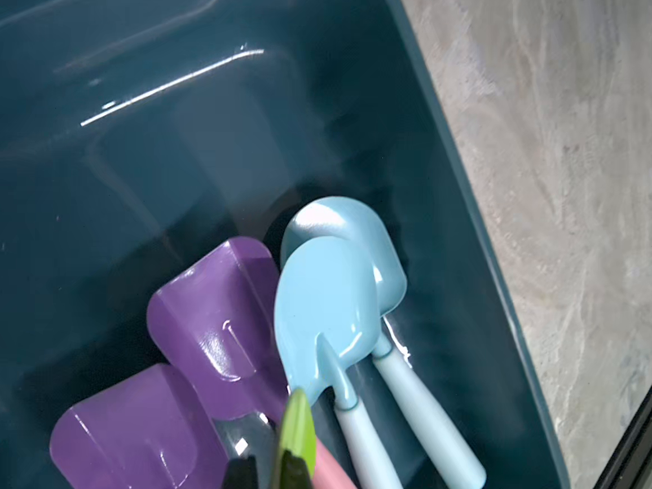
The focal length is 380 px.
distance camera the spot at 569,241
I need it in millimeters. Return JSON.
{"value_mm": 340}

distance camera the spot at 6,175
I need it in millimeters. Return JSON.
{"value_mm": 144}

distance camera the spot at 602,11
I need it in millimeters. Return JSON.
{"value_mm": 336}

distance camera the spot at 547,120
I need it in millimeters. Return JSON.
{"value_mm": 316}

